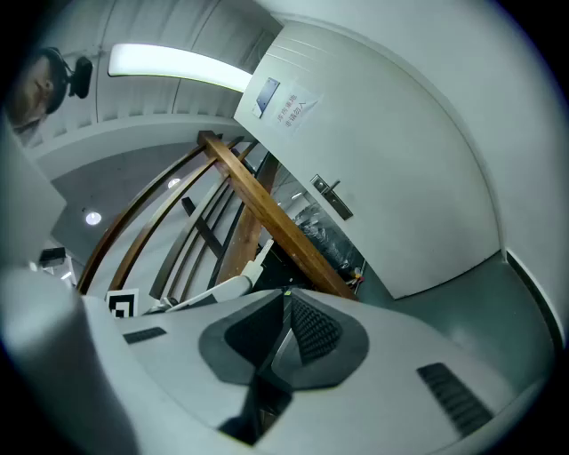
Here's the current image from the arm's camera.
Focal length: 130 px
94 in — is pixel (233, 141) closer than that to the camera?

Yes

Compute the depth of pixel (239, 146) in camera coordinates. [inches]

Relative to the camera, pixel (239, 146) sits at a depth of 133.5 in.

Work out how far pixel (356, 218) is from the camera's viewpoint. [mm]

Pixel (356, 218) lies at roughly 782 mm from the camera.

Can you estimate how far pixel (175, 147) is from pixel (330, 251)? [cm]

Measured in 3D, the distance from pixel (330, 251) to pixel (175, 147) is 257.4 cm.

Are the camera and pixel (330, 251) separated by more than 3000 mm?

No

